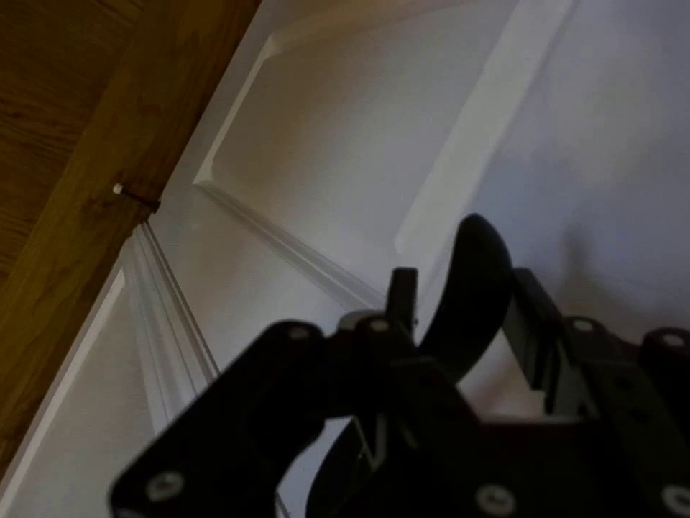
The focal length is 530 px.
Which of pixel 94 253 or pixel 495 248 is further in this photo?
pixel 94 253

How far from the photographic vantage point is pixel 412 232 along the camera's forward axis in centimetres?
29.8

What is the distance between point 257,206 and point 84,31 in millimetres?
608

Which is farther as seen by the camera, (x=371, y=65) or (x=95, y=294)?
(x=95, y=294)

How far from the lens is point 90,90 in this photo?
36.58 inches

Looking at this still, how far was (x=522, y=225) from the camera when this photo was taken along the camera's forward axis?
234 millimetres

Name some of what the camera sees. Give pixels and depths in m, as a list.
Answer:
- lever (474,280): 0.164 m

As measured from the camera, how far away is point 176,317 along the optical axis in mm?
562

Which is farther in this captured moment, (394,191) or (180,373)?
(180,373)

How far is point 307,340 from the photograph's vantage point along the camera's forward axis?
11.7 centimetres

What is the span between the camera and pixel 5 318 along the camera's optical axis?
0.959m

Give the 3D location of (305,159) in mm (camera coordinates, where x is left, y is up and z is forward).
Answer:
(35, 90, 480)

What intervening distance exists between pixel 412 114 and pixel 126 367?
502mm

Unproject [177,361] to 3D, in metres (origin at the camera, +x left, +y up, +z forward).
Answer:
(0.153, -0.093, 0.487)

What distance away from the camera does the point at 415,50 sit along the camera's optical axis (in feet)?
1.278

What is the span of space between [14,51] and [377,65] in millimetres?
728

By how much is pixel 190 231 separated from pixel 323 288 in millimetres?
404

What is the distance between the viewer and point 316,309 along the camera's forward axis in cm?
35.0
